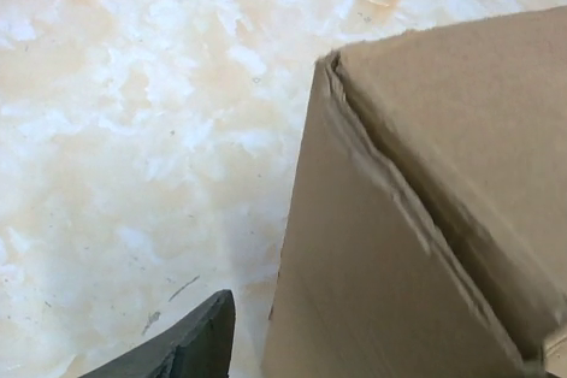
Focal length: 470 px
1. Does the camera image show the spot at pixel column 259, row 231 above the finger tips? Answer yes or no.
Yes.
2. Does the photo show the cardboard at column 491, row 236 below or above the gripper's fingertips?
Above.
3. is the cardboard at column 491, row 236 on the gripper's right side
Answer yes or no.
Yes.
